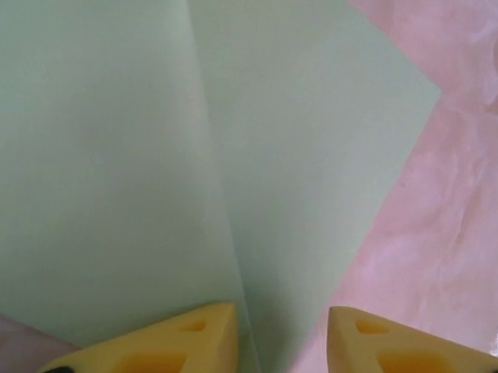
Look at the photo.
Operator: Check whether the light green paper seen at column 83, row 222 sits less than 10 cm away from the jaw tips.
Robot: Yes
